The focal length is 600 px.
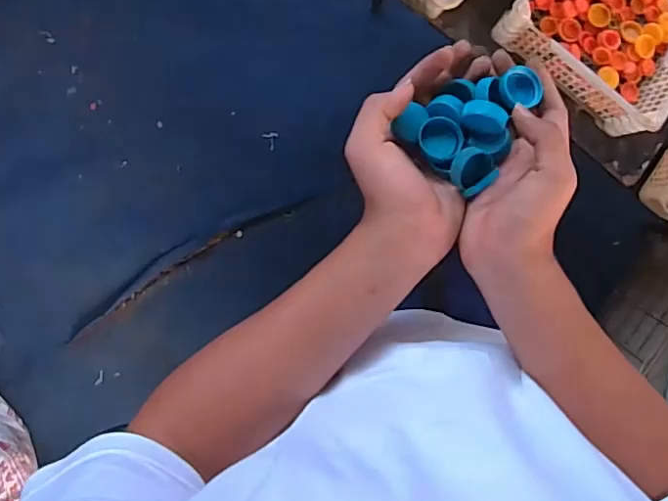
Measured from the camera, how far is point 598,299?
1509 millimetres

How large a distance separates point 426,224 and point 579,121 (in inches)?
25.81

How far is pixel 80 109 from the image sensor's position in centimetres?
144.9

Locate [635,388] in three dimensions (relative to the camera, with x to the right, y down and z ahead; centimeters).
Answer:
(20.4, 10.2, 37.1)

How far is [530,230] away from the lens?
370 mm

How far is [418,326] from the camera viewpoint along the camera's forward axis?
47.2 cm

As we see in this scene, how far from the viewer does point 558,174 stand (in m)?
0.36

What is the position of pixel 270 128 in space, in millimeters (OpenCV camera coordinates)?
(-151, -286, 1393)

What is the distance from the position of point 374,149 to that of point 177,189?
1140mm

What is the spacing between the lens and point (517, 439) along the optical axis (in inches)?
12.36

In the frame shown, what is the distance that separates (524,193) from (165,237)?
1.23m

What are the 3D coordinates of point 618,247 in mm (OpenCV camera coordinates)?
(718, 7, 1407)

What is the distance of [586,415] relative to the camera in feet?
1.20

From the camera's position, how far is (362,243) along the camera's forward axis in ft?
1.32

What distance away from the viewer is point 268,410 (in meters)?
0.40
